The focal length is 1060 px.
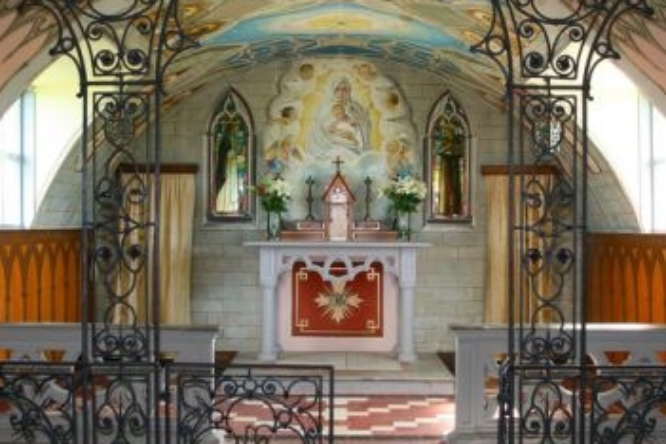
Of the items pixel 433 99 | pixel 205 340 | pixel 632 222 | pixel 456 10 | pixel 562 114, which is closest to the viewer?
pixel 562 114

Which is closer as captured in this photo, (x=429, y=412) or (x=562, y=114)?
(x=562, y=114)

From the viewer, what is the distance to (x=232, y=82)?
13.8 m

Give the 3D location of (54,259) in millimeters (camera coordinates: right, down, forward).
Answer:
(-2978, 396, 11345)

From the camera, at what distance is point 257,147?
13850 millimetres

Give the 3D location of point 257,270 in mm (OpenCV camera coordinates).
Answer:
(-1006, 643, 14070)

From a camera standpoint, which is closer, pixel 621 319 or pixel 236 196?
pixel 621 319

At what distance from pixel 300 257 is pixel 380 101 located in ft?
8.26

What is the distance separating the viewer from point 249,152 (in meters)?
13.8

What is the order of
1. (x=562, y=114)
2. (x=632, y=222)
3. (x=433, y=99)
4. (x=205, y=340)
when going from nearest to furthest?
1. (x=562, y=114)
2. (x=205, y=340)
3. (x=632, y=222)
4. (x=433, y=99)

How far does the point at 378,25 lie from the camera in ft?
36.6

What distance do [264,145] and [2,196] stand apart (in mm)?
3649

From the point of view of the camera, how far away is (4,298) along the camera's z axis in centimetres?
999

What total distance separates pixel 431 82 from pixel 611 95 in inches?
116

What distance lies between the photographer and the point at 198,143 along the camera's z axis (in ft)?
45.4

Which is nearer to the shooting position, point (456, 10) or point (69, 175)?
point (456, 10)

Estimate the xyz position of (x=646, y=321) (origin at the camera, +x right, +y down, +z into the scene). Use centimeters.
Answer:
(310, 99, 1043)

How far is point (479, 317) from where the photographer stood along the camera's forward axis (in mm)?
14030

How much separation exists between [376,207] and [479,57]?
10.3ft

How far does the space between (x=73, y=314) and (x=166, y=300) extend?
1.77m

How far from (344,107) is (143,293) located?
11.5 ft

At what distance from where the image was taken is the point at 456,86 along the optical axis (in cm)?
1372

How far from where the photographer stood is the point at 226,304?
14.1 m
